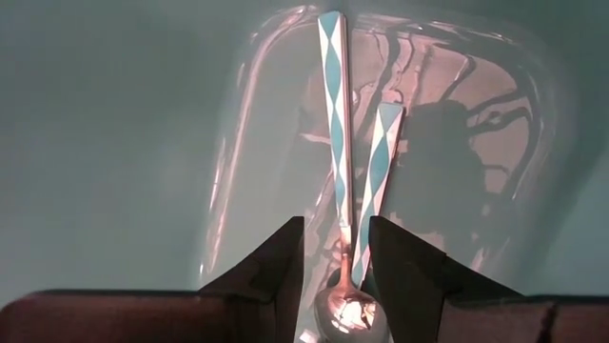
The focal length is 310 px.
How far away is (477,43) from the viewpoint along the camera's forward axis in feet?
0.424

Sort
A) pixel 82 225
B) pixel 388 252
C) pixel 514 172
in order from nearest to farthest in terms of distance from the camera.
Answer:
pixel 388 252 < pixel 514 172 < pixel 82 225

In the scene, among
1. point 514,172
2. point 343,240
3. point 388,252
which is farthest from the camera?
point 343,240

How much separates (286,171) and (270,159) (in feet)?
0.038

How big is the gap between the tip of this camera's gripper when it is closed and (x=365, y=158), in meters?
0.055

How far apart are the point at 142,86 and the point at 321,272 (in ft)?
0.550

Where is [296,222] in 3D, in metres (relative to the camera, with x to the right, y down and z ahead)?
(-0.004, 0.015, 0.098)

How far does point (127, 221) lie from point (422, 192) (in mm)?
206

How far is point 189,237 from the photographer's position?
7.85 inches

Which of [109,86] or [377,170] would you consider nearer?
[377,170]

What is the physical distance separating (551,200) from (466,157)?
0.122 feet

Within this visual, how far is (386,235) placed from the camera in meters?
0.088

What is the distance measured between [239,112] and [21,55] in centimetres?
21.2

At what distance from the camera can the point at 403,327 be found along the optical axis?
3.02 inches

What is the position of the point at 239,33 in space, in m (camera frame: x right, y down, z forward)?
(-0.038, -0.078, 0.171)

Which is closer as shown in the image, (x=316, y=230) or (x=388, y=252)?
(x=388, y=252)

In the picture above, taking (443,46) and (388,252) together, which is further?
(443,46)

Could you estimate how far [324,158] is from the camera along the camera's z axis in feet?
0.533

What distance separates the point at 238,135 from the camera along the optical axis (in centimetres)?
18.0

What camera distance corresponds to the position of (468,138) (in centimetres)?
13.6

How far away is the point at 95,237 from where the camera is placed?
0.244 metres

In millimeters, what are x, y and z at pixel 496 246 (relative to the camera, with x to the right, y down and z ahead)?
(85, 32, 138)

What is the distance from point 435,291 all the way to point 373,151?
0.319 feet

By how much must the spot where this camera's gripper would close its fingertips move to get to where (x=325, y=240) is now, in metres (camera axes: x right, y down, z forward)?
(0.000, 0.017, 0.058)

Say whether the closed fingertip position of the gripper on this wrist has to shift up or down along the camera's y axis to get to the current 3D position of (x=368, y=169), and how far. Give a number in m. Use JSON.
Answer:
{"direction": "up", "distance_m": 0.022}

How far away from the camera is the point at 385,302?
0.290 feet

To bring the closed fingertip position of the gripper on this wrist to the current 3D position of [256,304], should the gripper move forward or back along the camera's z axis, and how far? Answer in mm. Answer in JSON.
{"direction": "back", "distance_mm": 65}
